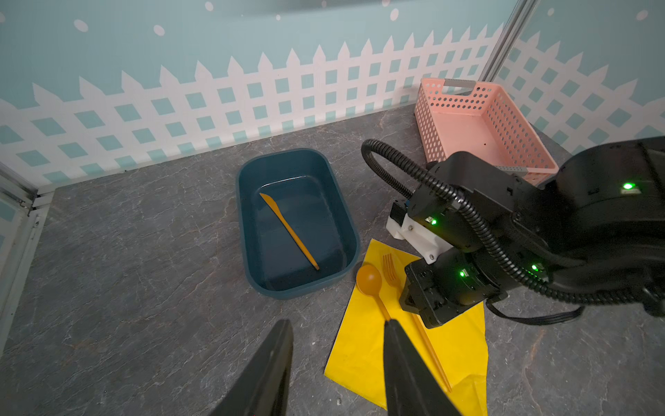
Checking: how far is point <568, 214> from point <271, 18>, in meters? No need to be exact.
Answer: 0.51 meters
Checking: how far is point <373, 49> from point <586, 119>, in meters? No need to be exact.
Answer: 0.55 meters
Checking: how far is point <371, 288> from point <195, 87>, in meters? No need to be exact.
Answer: 0.49 meters
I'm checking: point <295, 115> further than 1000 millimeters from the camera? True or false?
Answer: false
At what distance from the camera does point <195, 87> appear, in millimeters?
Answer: 462 millimeters
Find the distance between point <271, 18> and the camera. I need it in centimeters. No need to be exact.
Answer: 43 centimeters
